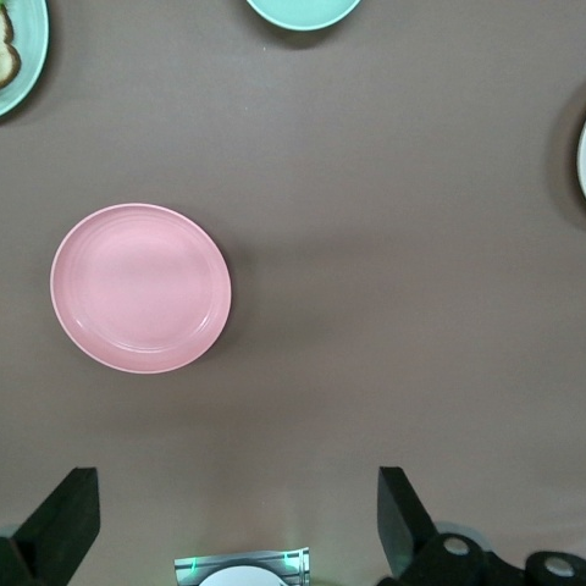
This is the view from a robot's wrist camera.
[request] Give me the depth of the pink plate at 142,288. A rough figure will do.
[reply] 22 inches, roughly.
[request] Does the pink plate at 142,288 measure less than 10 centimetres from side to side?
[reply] No.
